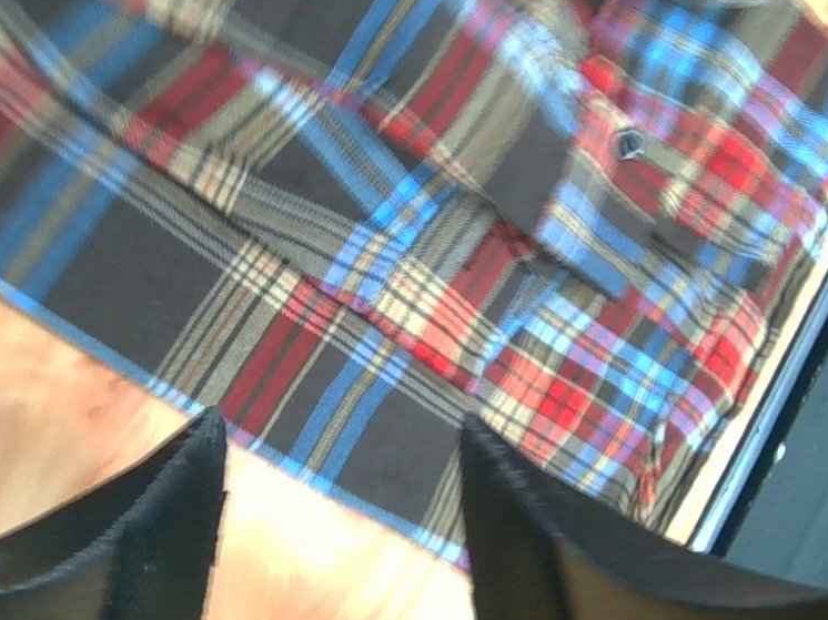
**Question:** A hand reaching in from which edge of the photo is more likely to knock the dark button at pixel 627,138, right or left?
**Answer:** right

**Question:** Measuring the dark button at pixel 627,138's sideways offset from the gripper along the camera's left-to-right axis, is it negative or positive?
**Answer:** positive

